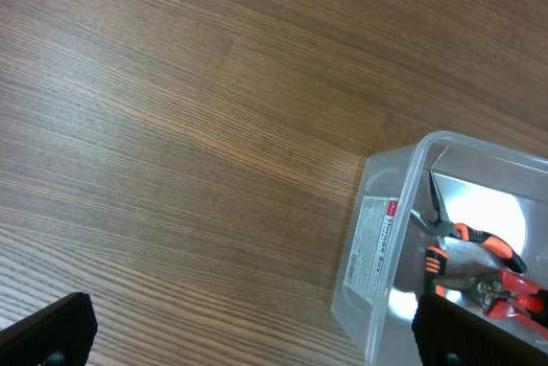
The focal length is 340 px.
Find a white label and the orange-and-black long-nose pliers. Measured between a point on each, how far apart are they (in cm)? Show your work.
White label: at (372, 231), depth: about 27.3 cm
Orange-and-black long-nose pliers: at (434, 221), depth: about 33.5 cm
Offset across the image: about 8.4 cm
Depth offset = 33.5 - 27.3 = 6.2 cm
Distance = sqrt(offset across the image^2 + depth offset^2) = sqrt(8.4^2 + 6.2^2) = 10.4 cm
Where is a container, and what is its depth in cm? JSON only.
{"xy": [515, 193], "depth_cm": 35.8}
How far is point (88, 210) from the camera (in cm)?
28.9
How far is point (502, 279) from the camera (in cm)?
33.7
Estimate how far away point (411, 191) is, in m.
0.232
